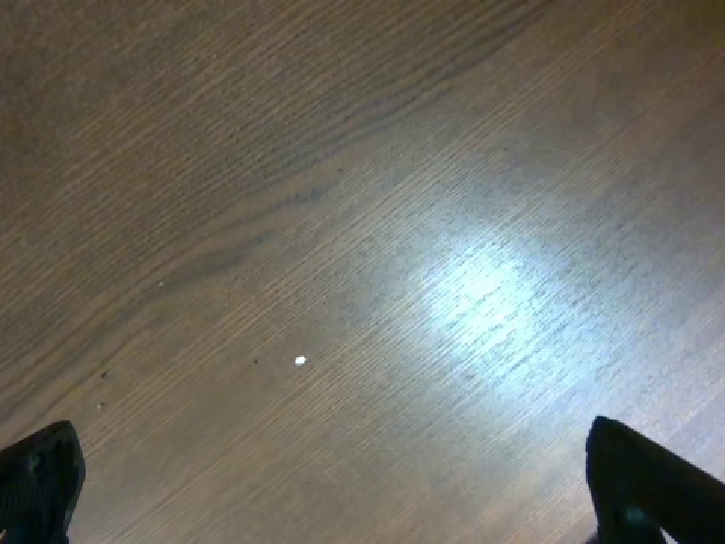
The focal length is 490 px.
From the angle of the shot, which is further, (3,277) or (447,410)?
(447,410)

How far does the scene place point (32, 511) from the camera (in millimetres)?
75

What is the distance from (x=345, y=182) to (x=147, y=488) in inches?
6.98

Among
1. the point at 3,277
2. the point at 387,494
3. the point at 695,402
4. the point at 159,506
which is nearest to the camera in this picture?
the point at 3,277

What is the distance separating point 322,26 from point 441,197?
98 millimetres

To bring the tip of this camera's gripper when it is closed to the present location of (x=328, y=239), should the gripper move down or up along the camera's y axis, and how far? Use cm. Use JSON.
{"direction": "up", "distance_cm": 5.0}

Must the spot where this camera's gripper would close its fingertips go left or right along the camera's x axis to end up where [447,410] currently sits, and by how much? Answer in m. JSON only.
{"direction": "right", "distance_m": 0.057}

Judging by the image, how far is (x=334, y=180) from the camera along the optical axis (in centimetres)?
22.8

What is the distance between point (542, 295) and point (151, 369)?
0.212 m

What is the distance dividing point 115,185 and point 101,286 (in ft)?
0.145

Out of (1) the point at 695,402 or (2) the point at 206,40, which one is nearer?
(2) the point at 206,40

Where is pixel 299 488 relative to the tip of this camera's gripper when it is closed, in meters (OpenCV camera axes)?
(-0.025, 0.082, 0.167)

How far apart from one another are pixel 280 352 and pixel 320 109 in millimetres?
116

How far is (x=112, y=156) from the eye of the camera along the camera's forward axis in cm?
19.2

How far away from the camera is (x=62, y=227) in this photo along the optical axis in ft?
0.628

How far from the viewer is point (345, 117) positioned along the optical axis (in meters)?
0.223

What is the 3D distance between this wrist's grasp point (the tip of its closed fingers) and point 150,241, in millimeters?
146

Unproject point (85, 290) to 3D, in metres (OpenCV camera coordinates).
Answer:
(-0.119, 0.008, 0.200)

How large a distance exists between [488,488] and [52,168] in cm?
29.3

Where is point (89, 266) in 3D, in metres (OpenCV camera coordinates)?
(-0.116, -0.002, 0.198)

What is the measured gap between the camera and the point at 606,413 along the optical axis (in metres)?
0.327

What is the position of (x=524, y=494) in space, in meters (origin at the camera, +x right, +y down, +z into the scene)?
(0.102, 0.141, 0.320)

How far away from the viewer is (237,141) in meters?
0.209

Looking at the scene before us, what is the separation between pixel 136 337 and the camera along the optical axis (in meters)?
0.212

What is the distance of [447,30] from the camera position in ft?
0.759

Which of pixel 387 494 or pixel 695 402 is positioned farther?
pixel 695 402

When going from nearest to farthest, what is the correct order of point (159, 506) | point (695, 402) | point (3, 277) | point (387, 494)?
point (3, 277)
point (159, 506)
point (387, 494)
point (695, 402)
